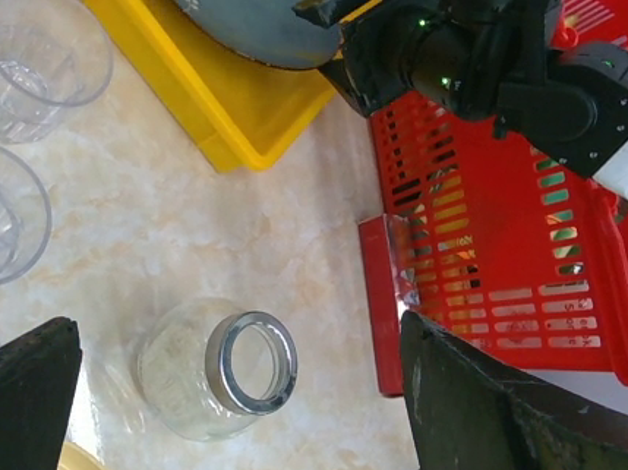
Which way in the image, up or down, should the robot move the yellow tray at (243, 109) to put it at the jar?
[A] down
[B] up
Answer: [A] down
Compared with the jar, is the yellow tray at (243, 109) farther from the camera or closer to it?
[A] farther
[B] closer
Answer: [A] farther
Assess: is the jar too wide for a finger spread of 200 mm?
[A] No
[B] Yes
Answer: [A] No
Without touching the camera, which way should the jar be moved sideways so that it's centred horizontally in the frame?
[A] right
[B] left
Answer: [A] right
